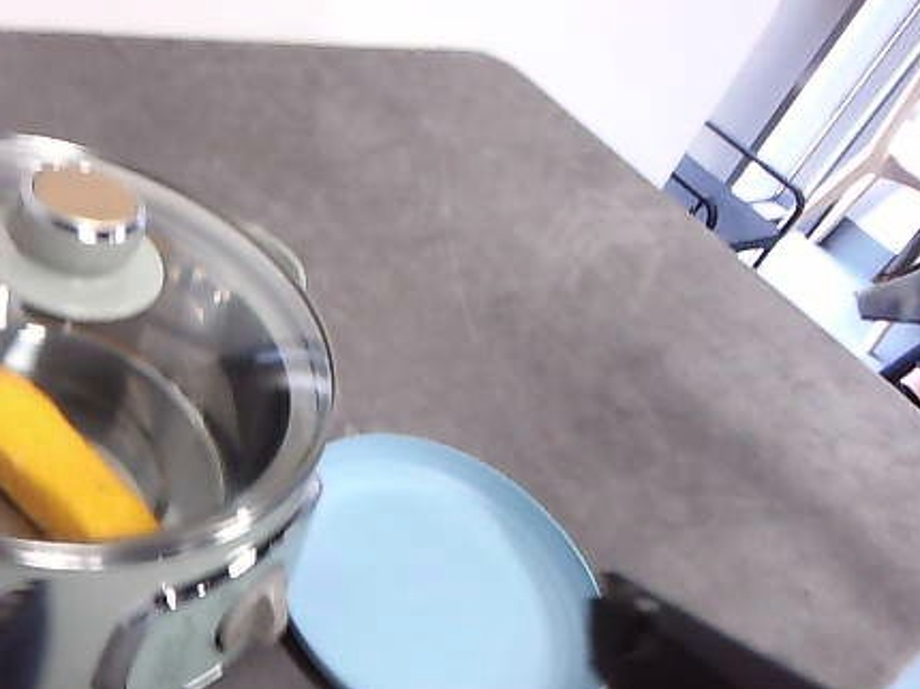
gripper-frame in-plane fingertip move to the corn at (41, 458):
0.117 metres left; 0.088 metres down
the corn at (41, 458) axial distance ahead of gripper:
0.257 metres
